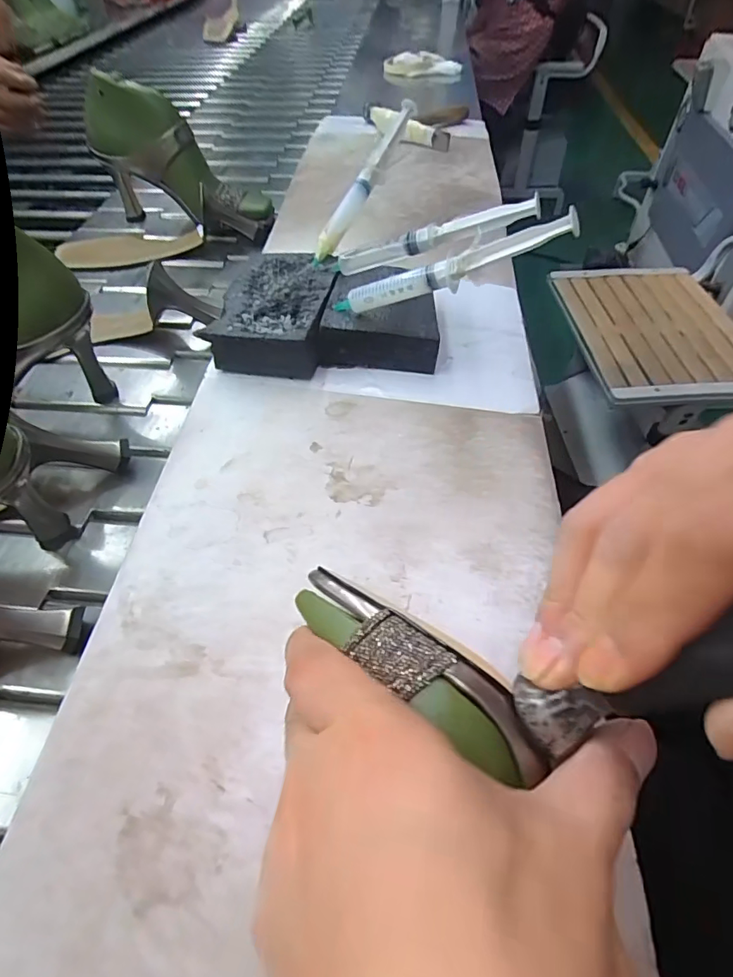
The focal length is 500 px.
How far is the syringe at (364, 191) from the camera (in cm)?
42.8
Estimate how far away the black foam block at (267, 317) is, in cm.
39.9
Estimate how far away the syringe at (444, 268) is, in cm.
32.4
